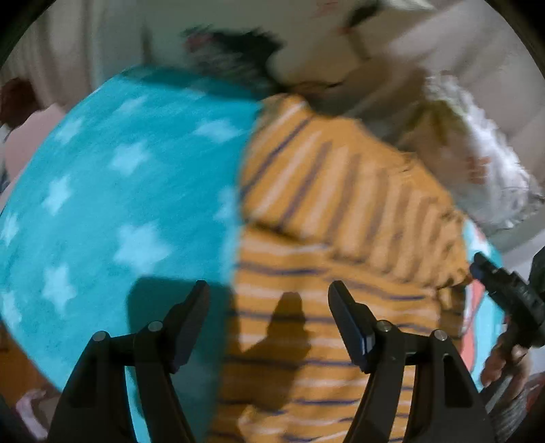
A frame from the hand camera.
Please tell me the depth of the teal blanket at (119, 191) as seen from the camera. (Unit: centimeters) ~17.7cm.
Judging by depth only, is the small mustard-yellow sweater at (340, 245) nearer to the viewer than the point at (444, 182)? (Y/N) Y.
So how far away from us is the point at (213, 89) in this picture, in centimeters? ~26.7cm.
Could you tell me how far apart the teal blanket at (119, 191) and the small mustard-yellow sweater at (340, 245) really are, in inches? ~8.9in.
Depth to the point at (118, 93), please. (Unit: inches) ~8.9in.
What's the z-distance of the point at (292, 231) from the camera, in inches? ~7.0in.
